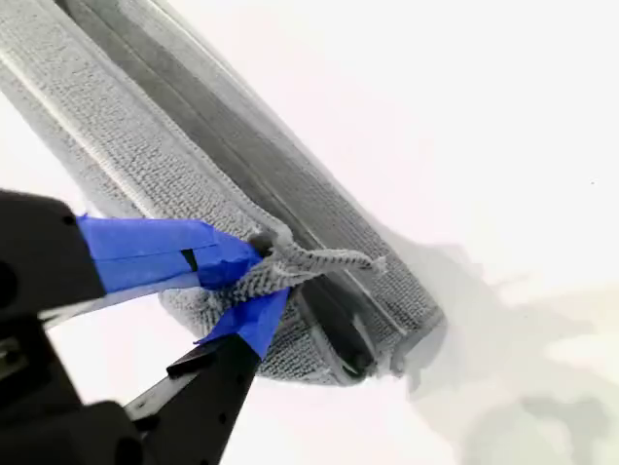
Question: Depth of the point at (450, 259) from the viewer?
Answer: The distance between the camera and the point at (450, 259) comes out to 19.0 cm.

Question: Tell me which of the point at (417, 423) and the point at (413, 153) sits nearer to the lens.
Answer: Comparing the point at (417, 423) and the point at (413, 153), the smaller distance from the camera belongs to the point at (413, 153).

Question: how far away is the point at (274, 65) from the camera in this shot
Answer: Measured from the camera, the point at (274, 65) is 20.3 cm away.

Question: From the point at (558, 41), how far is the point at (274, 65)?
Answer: Between the point at (558, 41) and the point at (274, 65), the distance is 11.4 cm.

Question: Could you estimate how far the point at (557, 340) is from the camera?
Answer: The point at (557, 340) lies at roughly 17.9 cm from the camera.

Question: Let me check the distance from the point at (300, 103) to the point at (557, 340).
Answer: The direct distance between the point at (300, 103) and the point at (557, 340) works out to 14.9 cm.

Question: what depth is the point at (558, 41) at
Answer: In this image, the depth of the point at (558, 41) is roughly 15.3 cm.

